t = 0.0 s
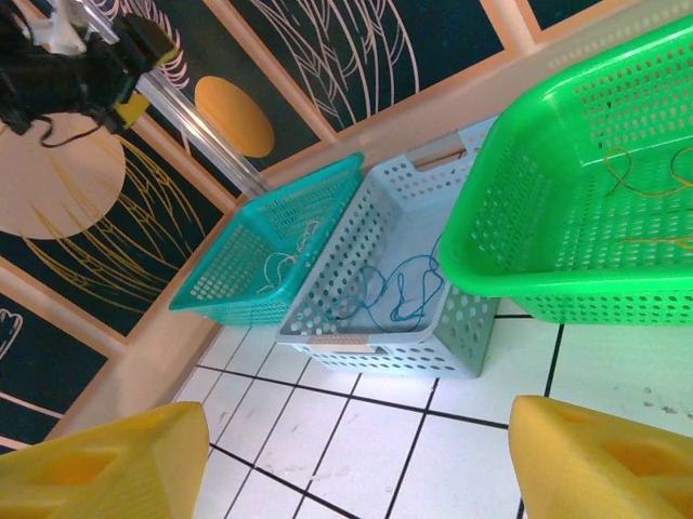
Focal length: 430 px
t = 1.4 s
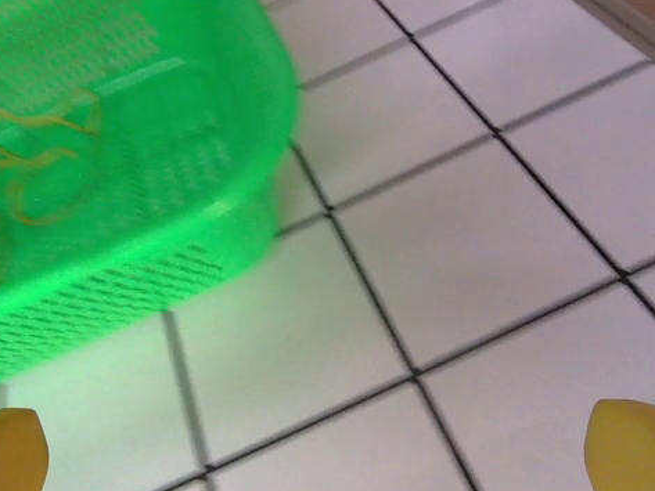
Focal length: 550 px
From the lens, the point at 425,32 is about 35.4 centimeters away.
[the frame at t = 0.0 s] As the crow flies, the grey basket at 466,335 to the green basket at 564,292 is 11.1 centimeters.
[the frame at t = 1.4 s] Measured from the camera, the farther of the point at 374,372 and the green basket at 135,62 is the green basket at 135,62.
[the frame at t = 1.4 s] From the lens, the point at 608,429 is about 9.0 centimeters away.
